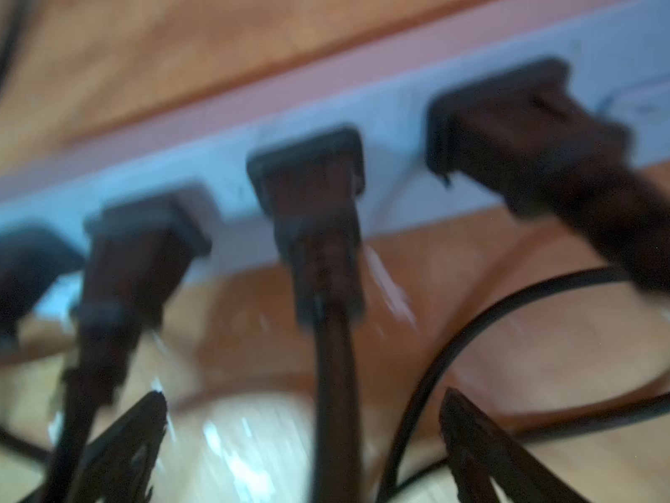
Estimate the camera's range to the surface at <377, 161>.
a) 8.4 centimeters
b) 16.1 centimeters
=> a) 8.4 centimeters
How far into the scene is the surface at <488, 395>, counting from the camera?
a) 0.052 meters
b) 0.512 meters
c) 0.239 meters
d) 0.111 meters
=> d) 0.111 meters
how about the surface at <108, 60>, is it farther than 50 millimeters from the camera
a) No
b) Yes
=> b) Yes
